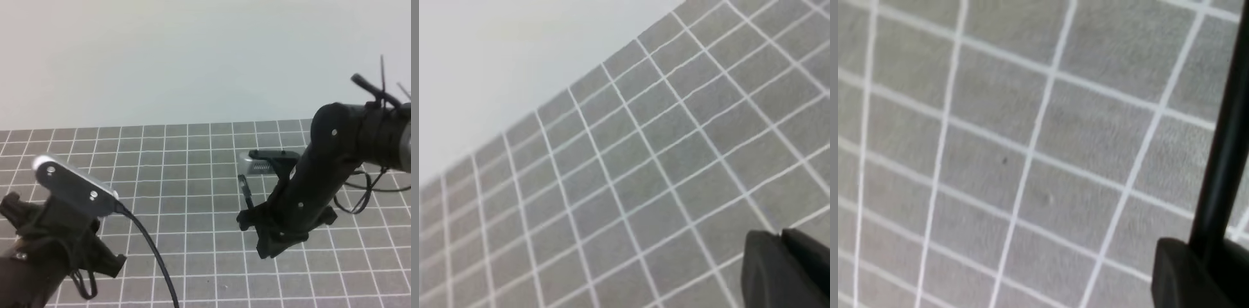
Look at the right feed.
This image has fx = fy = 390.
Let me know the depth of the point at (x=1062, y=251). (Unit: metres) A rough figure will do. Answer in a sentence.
In camera coordinates, the point at (x=1062, y=251) has a depth of 0.18 m.
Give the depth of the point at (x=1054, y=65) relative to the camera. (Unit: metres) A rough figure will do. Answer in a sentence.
The point at (x=1054, y=65) appears at a camera distance of 0.15 m.
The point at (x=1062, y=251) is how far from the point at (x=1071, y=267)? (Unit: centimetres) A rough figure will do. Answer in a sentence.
From the point at (x=1071, y=267) to the point at (x=1062, y=251) it is 1 cm.
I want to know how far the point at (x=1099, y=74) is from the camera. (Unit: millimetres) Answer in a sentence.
The distance between the lens and the point at (x=1099, y=74) is 150 mm.
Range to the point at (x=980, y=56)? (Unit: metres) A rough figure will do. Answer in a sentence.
The camera sees the point at (x=980, y=56) at a depth of 0.16 m.
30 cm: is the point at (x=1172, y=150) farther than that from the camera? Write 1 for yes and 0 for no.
0
